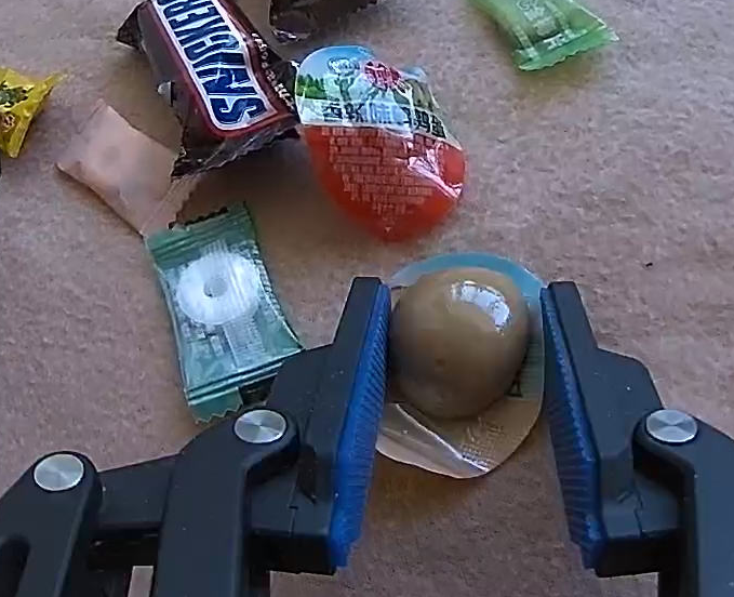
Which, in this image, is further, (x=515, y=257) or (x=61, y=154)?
(x=61, y=154)

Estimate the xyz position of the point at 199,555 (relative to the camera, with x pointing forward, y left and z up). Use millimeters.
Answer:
(66, 18, -28)

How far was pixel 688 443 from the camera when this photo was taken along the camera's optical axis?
0.076 metres

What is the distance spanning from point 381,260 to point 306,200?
0.076ft

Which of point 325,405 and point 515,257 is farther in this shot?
point 515,257

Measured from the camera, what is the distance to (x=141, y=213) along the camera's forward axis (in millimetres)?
155

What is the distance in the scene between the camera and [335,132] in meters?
0.131

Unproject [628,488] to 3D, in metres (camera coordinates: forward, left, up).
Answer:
(0.075, -0.031, -0.025)

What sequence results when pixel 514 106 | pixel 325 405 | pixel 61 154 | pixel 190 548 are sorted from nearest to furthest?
pixel 190 548 → pixel 325 405 → pixel 514 106 → pixel 61 154

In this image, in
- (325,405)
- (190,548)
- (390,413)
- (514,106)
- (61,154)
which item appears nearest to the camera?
(190,548)

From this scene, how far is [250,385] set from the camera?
0.130m

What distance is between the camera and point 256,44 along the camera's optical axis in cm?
15.0

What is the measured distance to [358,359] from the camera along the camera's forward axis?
10.0 centimetres

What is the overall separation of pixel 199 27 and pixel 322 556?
130mm

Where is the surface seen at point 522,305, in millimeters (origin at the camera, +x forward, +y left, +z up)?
(118, -28, -2)

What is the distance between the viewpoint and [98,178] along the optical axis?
0.160m

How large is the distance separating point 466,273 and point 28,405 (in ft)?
0.339

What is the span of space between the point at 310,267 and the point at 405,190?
0.027 m

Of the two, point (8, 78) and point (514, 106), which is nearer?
point (514, 106)

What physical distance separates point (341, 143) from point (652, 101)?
0.074 meters

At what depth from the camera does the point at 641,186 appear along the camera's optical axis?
0.436 ft

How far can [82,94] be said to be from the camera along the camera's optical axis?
0.178m
